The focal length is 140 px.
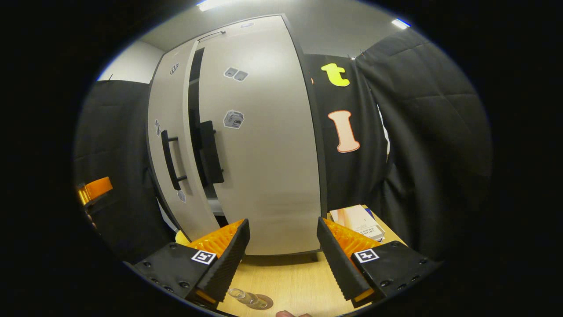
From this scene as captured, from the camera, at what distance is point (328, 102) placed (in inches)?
31.62

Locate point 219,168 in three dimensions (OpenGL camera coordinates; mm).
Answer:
(-122, -15, -251)

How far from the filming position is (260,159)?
11.02 inches

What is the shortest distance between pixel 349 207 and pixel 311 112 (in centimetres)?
58.8

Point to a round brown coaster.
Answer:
(265, 303)

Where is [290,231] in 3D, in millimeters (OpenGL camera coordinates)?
(22, -207, -325)

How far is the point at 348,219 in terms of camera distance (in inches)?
20.67

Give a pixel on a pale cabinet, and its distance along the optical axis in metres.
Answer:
[264,153], 0.279 metres

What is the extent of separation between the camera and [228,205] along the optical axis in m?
0.29

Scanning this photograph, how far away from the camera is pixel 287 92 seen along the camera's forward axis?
257mm

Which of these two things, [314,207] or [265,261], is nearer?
[314,207]

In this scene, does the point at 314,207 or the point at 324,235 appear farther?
the point at 314,207

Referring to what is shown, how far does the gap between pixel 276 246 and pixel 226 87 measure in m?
0.48

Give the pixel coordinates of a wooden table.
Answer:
(294,277)

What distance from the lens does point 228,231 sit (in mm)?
110

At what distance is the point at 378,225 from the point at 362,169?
1.698 feet

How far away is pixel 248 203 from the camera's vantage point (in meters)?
0.30

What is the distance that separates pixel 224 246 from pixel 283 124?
251 millimetres

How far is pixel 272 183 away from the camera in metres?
0.29

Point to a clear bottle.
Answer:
(244,297)

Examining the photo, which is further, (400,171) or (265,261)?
(400,171)
